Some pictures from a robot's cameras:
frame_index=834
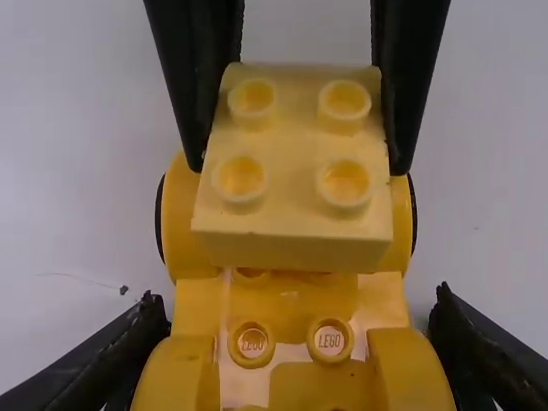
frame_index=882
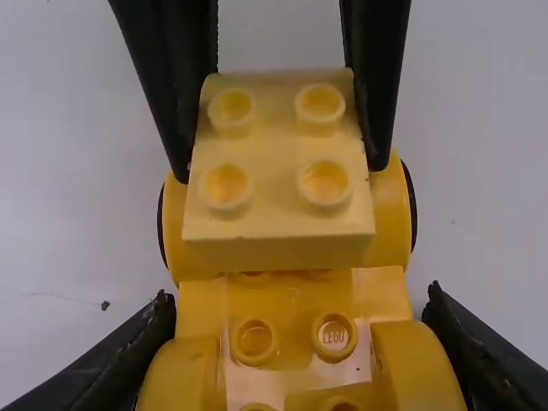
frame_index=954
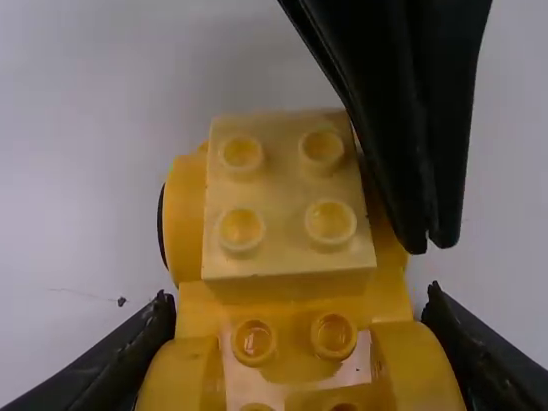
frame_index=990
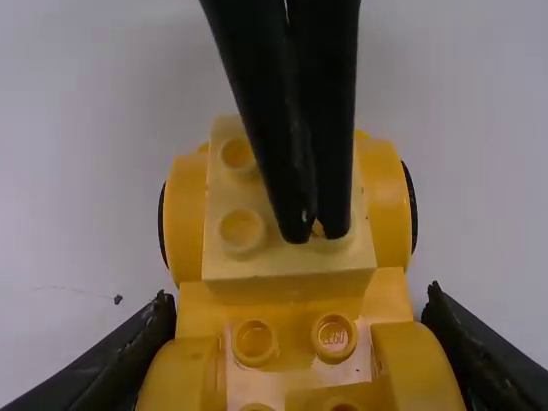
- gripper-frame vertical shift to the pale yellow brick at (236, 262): Up 1 in.
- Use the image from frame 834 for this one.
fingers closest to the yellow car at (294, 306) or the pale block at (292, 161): The yellow car.
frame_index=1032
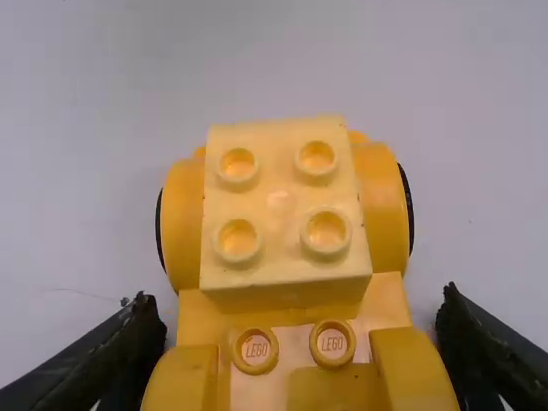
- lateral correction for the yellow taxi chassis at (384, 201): Right.
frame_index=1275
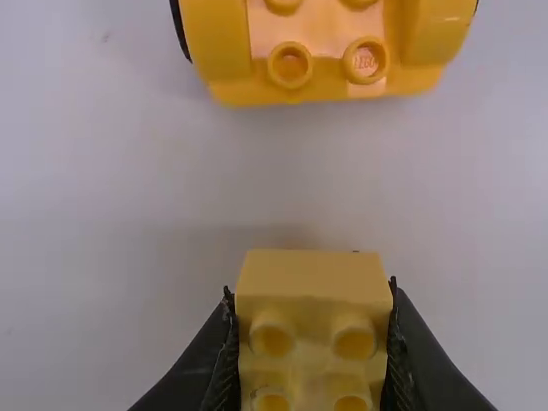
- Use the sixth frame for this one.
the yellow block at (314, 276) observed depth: 3 in.
